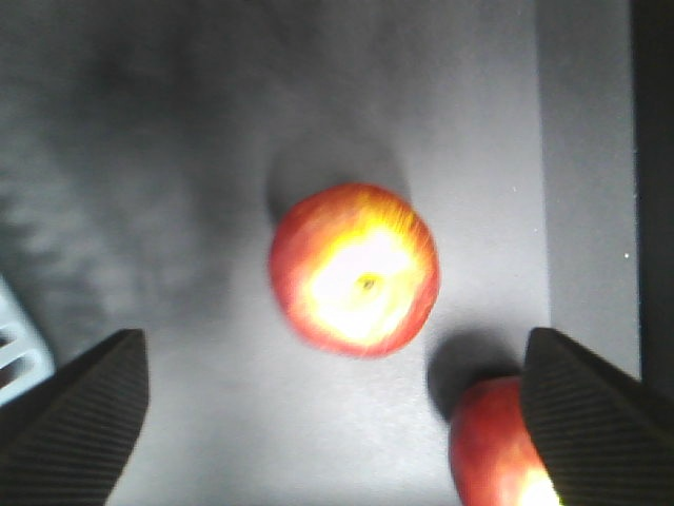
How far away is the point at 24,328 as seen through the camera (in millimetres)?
260

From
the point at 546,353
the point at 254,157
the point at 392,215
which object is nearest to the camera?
the point at 546,353

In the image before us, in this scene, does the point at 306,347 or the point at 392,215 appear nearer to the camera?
the point at 392,215

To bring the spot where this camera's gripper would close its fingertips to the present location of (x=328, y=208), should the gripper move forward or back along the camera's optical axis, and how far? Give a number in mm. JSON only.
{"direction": "forward", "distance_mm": 72}

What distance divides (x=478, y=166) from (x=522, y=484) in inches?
5.62

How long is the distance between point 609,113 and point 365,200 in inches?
5.64

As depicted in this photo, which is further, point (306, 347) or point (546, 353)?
point (306, 347)

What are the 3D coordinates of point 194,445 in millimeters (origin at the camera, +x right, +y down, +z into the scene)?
(-78, 115, 295)

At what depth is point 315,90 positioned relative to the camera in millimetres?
258

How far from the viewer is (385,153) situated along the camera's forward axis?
263 millimetres

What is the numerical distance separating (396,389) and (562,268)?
0.107m

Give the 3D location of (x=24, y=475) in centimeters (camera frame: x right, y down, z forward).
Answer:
(-4.4, 3.3, 7.5)

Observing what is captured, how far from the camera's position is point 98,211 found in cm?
27.2

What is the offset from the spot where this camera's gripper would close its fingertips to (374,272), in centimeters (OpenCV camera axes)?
(1.4, -1.8, 6.9)

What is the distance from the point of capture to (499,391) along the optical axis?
23.9cm

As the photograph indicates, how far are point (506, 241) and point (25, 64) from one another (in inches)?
10.08

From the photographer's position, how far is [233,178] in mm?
266

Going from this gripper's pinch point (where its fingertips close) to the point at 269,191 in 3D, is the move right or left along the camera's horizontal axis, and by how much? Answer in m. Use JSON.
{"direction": "left", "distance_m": 0.034}

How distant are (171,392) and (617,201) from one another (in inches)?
9.90

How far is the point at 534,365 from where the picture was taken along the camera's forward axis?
0.381 ft

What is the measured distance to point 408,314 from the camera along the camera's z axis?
19.5 centimetres

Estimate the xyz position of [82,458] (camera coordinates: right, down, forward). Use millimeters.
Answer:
(-44, 38, 92)

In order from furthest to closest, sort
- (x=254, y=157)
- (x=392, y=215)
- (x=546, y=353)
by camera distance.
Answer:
(x=254, y=157) > (x=392, y=215) > (x=546, y=353)

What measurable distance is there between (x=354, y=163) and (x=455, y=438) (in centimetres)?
13.7

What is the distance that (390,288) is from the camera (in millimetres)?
191

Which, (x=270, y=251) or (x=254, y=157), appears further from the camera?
(x=254, y=157)

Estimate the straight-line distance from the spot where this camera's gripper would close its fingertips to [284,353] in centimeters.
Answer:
16.7
